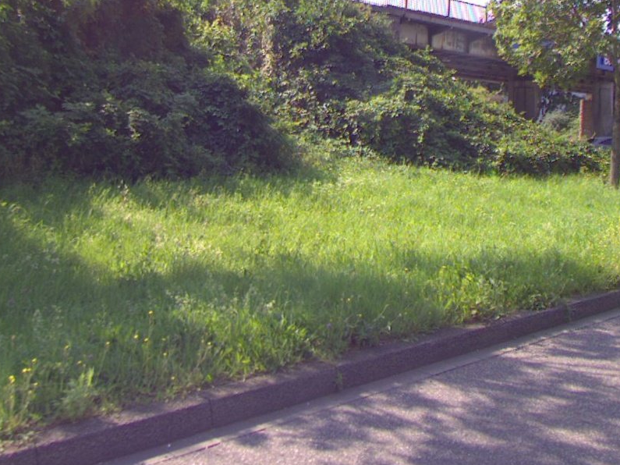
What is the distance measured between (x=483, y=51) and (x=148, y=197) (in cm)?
3207

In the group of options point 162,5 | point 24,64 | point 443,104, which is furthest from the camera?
point 443,104

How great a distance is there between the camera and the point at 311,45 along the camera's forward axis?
62.5ft

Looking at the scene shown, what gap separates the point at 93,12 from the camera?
1262 cm

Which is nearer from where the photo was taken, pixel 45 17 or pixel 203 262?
pixel 203 262

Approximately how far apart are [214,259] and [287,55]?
12.6 m

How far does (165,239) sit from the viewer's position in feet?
26.3

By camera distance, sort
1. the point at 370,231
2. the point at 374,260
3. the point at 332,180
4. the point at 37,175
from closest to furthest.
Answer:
the point at 374,260 → the point at 370,231 → the point at 37,175 → the point at 332,180

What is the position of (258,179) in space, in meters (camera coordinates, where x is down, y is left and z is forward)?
(-0.79, 0.80, 11.86)

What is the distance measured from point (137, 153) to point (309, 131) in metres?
6.98

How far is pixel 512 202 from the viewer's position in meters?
12.5

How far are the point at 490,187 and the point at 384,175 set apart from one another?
86.4 inches

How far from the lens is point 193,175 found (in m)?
11.3

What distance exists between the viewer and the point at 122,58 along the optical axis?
1462 centimetres

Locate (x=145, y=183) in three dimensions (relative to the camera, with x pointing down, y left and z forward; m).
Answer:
(-0.66, 2.35, 10.86)

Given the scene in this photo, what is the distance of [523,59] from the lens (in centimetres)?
1958

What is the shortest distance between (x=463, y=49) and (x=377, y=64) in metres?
18.6

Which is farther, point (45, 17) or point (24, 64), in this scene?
point (45, 17)

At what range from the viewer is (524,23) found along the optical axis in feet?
61.1

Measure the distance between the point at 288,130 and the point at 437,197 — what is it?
17.7 feet

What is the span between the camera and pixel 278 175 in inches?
489

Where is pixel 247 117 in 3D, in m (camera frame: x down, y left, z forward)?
(-1.92, 1.09, 13.33)

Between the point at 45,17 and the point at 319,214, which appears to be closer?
the point at 319,214
